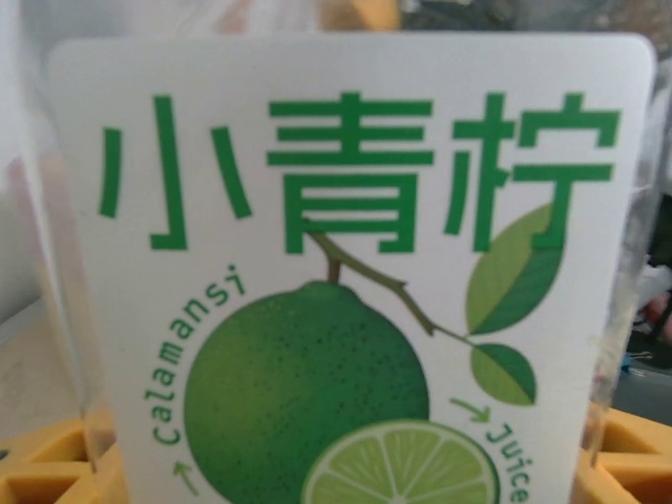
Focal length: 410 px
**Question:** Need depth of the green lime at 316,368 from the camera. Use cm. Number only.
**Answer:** 5.1

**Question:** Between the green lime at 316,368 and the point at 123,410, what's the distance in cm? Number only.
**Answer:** 2.8

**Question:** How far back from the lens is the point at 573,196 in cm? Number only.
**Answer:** 4.5

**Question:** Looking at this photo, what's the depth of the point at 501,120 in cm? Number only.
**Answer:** 4.4

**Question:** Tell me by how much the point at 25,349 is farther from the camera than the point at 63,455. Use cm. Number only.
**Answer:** 54.2

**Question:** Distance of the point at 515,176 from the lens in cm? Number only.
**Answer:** 4.5

